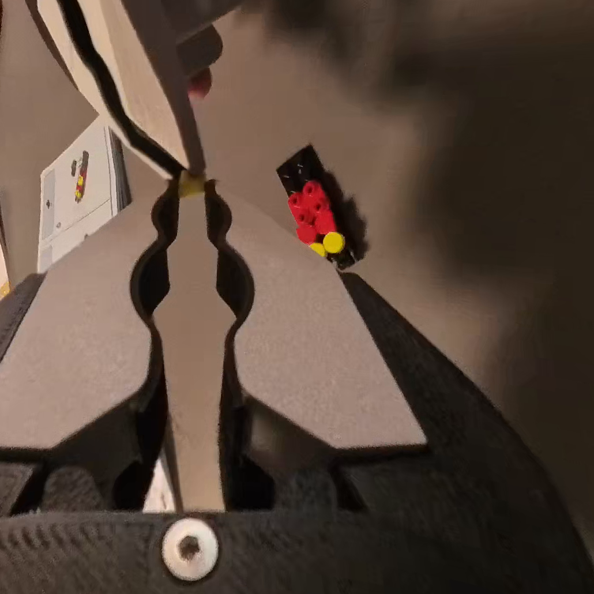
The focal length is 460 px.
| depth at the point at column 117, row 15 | 111mm |
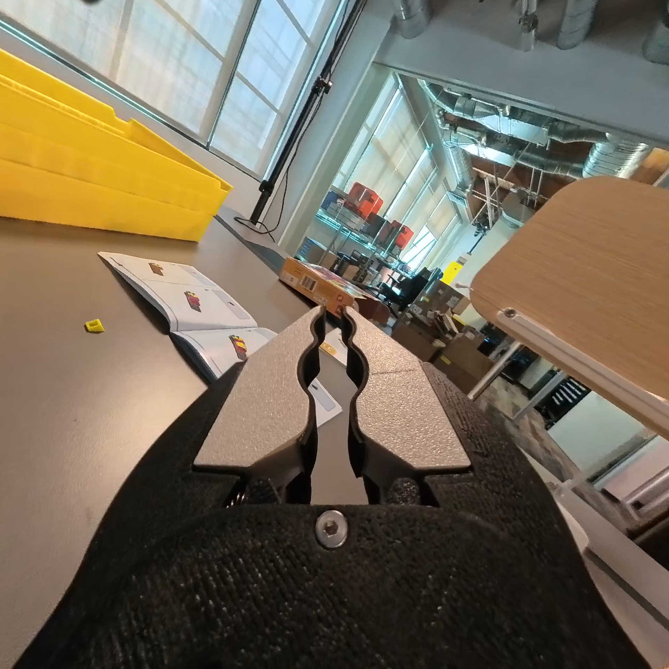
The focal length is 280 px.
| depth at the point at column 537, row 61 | 2234mm |
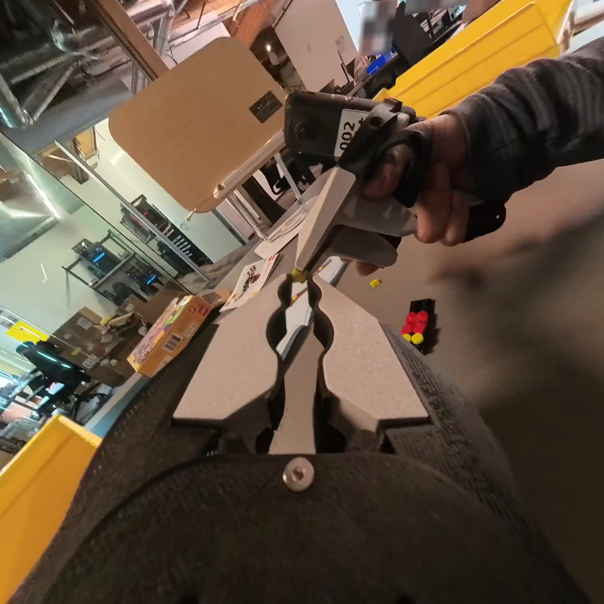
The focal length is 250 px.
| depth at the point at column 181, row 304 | 498mm |
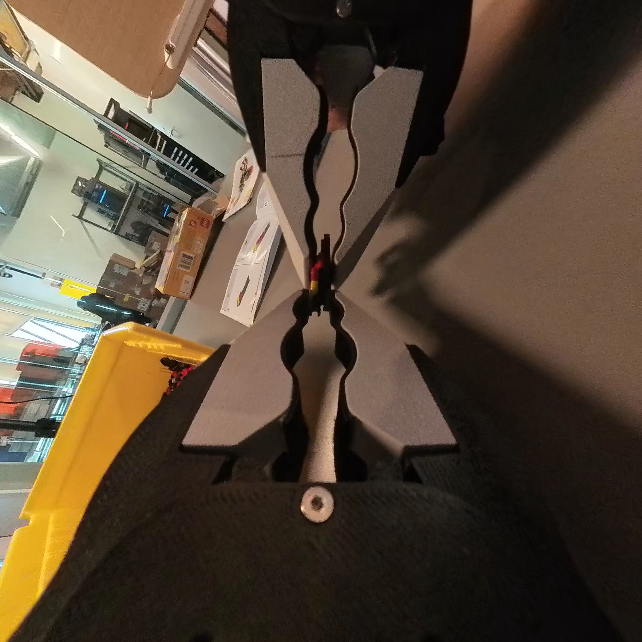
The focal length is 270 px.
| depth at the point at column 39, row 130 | 3946mm |
